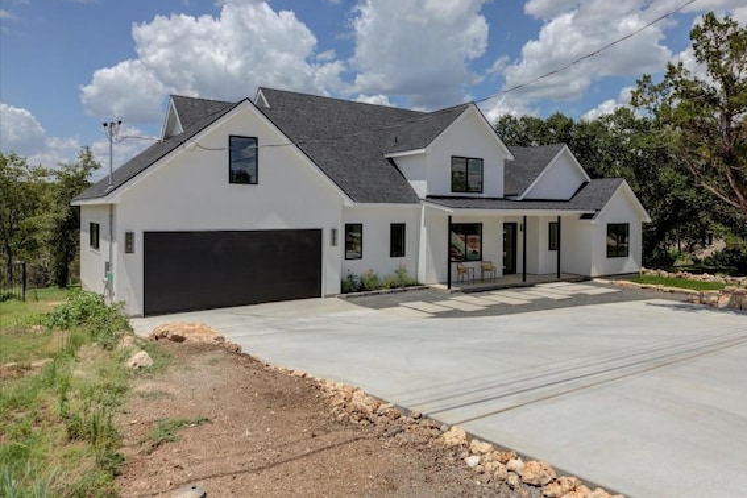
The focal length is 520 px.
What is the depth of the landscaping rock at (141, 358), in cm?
771.9
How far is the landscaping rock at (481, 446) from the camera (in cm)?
519.9
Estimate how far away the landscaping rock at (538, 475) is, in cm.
471.1
